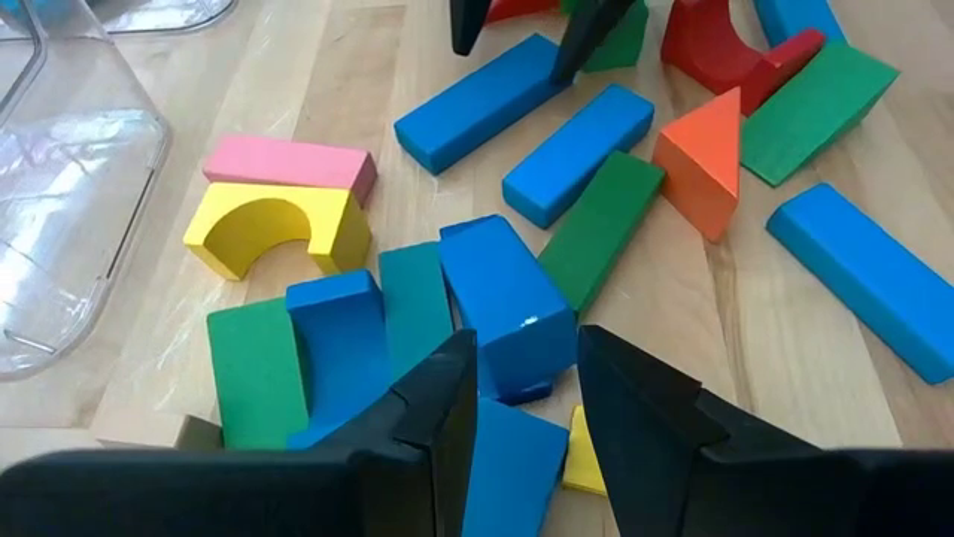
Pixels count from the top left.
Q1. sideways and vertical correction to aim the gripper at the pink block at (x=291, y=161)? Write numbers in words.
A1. ninety-three millimetres to the left, twenty-nine millimetres up

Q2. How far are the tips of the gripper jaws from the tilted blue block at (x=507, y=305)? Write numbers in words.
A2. thirty-nine millimetres

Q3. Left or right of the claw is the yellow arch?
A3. left

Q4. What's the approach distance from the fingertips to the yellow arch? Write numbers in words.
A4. ninety-six millimetres

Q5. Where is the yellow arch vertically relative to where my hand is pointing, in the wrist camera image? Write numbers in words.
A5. four millimetres up

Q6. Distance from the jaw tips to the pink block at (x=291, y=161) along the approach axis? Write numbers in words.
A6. one hundred seventeen millimetres

